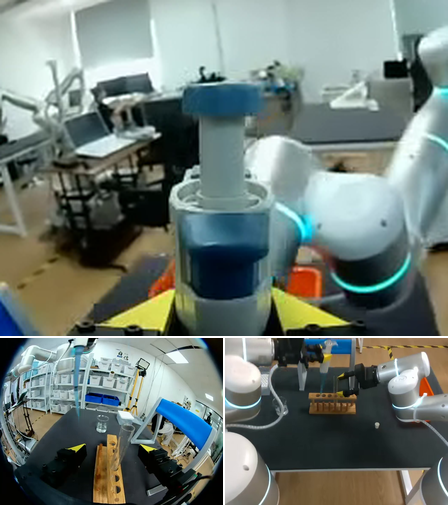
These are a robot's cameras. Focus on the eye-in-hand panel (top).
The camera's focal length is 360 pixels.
Operator: How much depth separates the point at x=280, y=140 from the point at x=116, y=116?
Robot: Just about 4.55 m.
Operator: How much depth separates the point at x=334, y=255 from the point at x=370, y=34?
Robot: Just about 4.24 m.
Operator: Which one's nearer, the point at x=416, y=9 or the point at x=157, y=292?
Robot: I'd say the point at x=157, y=292.
Operator: Straight-line distance, the point at x=157, y=292 to the point at x=116, y=116?
Robot: My estimate is 4.68 m.
Operator: What is the distance between the camera and the point at x=227, y=31?
Robot: That's 5.10 m.
